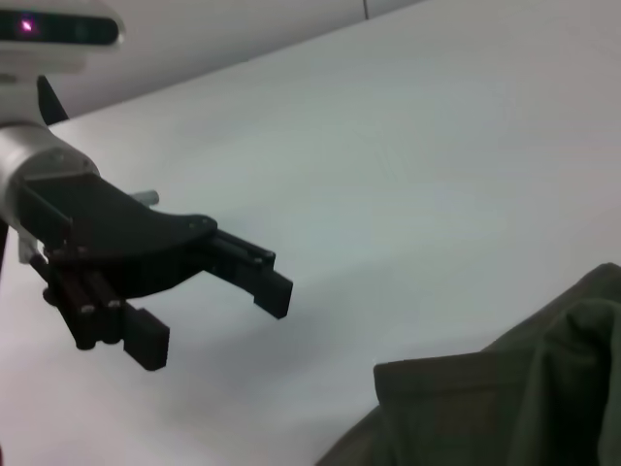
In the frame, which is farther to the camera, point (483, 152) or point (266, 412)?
point (483, 152)

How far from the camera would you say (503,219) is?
1.436 feet

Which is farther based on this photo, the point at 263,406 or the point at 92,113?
the point at 92,113

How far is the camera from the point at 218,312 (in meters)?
0.433

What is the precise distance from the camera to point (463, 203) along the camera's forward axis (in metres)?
0.461

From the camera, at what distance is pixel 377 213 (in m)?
0.474

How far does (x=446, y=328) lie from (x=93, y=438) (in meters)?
0.236

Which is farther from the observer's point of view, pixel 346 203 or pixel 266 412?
pixel 346 203

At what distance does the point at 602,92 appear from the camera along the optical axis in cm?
52.4

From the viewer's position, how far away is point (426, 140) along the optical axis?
532 mm

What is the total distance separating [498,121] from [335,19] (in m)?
0.333

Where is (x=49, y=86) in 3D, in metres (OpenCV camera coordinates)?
(-0.326, -0.182, 0.725)

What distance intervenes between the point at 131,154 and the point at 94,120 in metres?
0.106

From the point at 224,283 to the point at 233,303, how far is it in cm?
2.3

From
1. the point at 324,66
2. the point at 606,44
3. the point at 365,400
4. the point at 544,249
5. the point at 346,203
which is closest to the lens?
the point at 365,400

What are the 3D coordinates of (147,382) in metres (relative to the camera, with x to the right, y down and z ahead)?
(-0.113, 0.099, 0.399)

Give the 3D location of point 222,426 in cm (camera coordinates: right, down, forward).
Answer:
(-5.7, 11.7, 36.3)

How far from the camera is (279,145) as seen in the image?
0.577m

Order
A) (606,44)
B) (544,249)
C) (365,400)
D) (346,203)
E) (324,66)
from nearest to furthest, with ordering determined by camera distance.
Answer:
(365,400), (544,249), (346,203), (606,44), (324,66)

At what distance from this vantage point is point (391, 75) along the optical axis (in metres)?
0.629

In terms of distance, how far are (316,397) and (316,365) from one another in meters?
0.023

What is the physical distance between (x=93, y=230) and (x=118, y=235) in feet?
0.040

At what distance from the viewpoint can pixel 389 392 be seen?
0.288 meters
